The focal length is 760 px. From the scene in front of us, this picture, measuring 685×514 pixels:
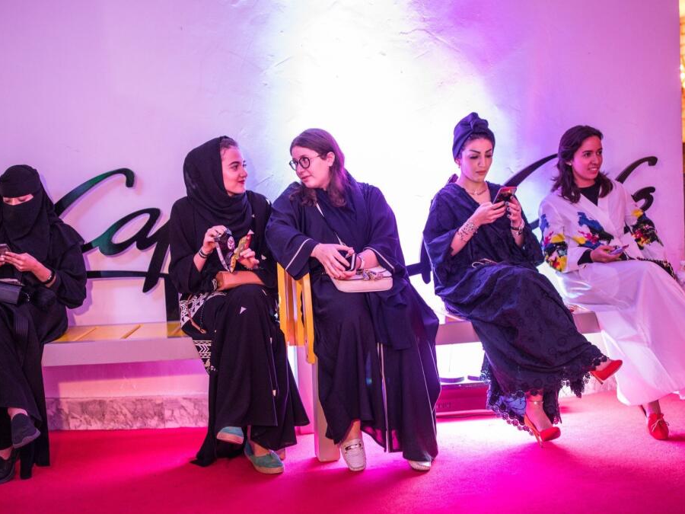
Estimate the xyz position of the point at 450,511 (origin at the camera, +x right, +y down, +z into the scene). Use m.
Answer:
(0.37, 0.87, 2.59)

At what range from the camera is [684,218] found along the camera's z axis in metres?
4.97

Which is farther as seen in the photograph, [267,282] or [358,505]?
[267,282]

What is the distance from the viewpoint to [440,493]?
9.13 ft

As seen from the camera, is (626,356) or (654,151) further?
(654,151)

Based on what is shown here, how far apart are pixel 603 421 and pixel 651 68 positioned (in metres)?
2.14

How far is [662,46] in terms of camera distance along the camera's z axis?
4459 millimetres

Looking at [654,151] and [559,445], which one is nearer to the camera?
[559,445]

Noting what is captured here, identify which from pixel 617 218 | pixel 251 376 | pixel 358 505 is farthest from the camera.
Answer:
pixel 617 218

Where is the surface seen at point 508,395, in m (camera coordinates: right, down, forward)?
(0.74, 0.62, 3.38)

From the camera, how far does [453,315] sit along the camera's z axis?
3.72 m

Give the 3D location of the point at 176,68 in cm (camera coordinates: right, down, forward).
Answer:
(-90, -102, 407)

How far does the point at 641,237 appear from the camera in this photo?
3.98 meters

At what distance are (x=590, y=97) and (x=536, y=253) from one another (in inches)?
49.6

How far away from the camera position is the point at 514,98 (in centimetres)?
436

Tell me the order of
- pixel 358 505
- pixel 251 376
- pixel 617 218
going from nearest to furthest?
pixel 358 505 → pixel 251 376 → pixel 617 218

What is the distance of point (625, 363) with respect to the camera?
3.52m

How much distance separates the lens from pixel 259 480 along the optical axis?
3.06 meters

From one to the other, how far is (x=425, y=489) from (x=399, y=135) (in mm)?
2111

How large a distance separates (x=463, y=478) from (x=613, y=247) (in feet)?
5.12

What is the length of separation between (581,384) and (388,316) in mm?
883

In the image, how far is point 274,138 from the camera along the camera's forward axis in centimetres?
415

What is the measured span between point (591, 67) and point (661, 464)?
243cm
